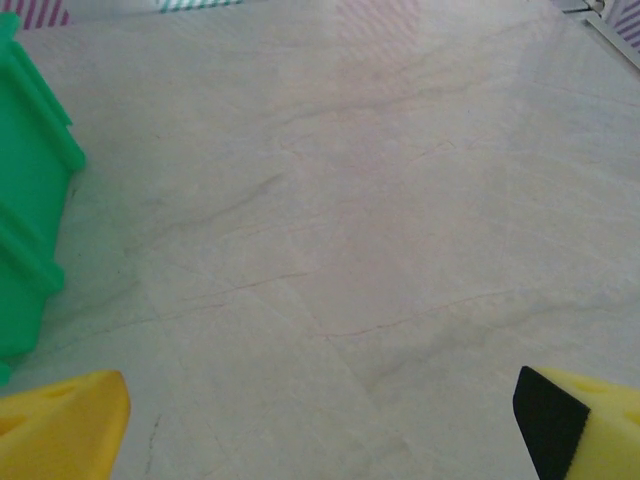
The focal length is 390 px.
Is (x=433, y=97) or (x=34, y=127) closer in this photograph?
(x=34, y=127)

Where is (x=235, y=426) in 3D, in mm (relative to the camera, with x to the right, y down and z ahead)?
(-30, 70, 148)

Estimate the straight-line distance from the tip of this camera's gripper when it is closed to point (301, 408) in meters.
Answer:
0.065

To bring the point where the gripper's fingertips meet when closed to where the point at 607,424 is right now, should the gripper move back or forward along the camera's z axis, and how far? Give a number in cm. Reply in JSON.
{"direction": "back", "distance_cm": 2.7}

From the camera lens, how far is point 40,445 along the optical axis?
0.217ft

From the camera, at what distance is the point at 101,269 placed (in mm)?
197

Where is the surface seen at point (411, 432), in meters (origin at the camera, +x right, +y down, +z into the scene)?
(0.035, 0.070, 0.142)

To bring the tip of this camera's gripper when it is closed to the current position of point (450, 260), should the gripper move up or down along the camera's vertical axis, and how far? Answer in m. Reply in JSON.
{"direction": "up", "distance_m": 0.026}

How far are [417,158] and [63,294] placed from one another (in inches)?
7.90

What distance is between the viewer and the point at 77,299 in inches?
7.35

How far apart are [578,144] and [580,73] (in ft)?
0.265

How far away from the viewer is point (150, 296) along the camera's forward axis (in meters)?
0.185

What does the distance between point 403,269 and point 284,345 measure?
0.065 metres

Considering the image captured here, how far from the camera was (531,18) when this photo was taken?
32.3cm

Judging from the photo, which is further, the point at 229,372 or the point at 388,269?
the point at 388,269

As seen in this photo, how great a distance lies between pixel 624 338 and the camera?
0.158m

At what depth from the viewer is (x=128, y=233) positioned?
0.688ft

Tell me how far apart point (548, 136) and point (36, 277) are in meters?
0.284

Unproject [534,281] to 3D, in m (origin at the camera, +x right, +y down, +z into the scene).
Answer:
(0.099, 0.018, 0.176)

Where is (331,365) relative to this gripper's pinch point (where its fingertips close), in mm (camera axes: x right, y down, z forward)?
(5, 15, 67)

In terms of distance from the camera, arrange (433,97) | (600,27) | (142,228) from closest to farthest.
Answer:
(142,228), (433,97), (600,27)

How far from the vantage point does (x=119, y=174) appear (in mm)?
239

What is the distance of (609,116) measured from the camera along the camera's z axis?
241 mm

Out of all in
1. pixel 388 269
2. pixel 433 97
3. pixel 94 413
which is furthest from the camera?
pixel 433 97

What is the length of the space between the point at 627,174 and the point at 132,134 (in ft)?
0.981

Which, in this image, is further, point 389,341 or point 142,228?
point 142,228
